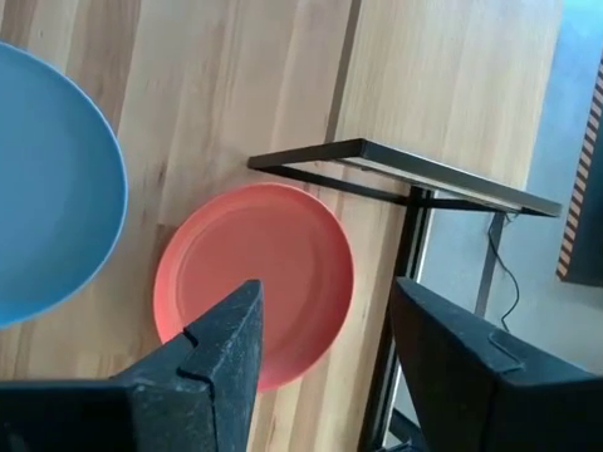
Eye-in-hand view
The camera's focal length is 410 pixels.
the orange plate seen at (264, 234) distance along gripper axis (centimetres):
27
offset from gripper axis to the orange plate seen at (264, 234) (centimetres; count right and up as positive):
[-4, -9]
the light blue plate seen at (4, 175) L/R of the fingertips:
left
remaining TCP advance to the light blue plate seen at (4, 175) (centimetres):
20
